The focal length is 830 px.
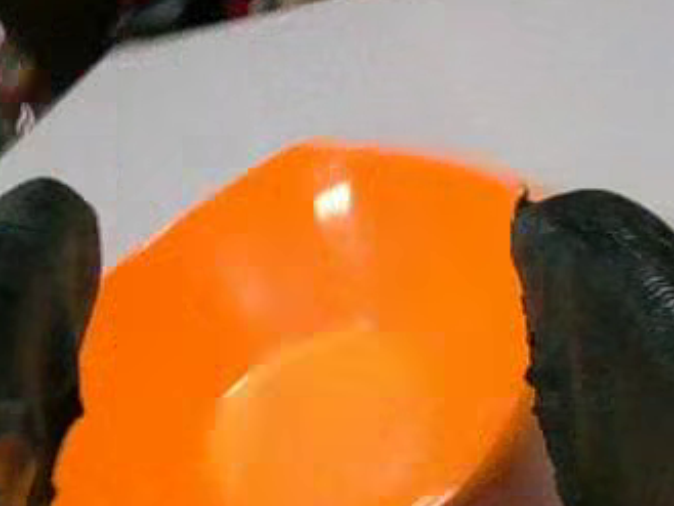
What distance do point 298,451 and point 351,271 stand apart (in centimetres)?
7.2

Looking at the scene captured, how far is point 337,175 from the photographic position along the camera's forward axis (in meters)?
0.33

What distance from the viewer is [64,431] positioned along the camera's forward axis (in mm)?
79

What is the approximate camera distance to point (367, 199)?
1.076 feet

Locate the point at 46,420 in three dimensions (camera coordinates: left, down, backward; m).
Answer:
(0.026, 0.015, -0.074)

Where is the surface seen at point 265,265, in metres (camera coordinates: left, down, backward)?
(0.029, 0.005, -0.340)

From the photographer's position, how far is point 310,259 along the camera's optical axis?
1.106 ft

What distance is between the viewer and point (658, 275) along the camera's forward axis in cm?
7.5

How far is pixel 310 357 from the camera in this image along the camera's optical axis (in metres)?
0.33

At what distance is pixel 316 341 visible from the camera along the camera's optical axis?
0.33 m

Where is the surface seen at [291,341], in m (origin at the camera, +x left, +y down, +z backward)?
(0.018, 0.034, -0.335)

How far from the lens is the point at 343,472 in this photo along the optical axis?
0.929 ft

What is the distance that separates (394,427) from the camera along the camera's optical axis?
0.29 m
